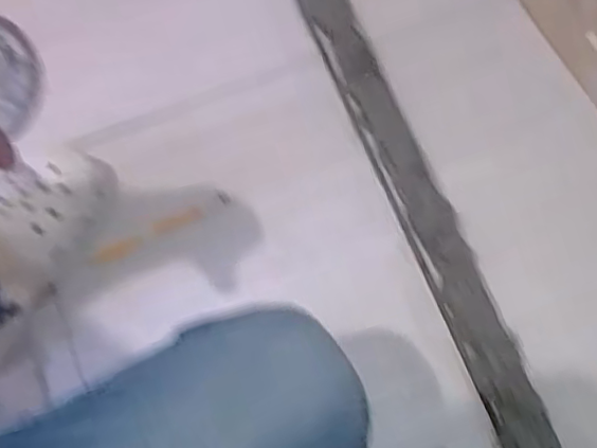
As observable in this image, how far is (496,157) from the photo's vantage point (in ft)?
2.29

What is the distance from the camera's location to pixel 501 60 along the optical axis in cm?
73.8

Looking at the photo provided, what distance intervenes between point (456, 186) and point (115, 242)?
372 millimetres

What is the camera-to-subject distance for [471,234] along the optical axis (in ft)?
2.25

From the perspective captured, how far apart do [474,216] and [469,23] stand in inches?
9.43

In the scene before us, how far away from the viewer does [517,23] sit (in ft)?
2.48

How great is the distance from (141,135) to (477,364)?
46.5 centimetres

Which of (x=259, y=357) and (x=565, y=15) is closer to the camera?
(x=259, y=357)

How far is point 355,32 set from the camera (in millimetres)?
744

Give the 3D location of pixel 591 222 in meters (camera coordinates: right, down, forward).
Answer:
(0.318, -0.003, 0.664)

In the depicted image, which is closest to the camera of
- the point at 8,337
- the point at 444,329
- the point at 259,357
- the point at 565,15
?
the point at 259,357

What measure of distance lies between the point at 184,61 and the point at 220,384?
0.52m

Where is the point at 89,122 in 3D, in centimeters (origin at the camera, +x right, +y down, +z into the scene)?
(-23.4, -11.3, 80.1)

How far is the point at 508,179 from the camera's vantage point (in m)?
0.69

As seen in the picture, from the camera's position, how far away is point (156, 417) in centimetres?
37.5

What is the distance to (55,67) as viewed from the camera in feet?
2.76

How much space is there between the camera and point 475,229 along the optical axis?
687mm

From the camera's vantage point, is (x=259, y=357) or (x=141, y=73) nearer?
(x=259, y=357)

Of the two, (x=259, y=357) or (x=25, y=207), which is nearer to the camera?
(x=259, y=357)

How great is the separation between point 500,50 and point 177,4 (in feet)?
1.30

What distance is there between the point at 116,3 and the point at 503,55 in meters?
0.48

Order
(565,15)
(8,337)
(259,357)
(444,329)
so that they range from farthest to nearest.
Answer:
1. (565,15)
2. (8,337)
3. (444,329)
4. (259,357)

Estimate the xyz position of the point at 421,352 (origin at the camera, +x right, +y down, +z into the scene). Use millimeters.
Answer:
(125, 130, 632)
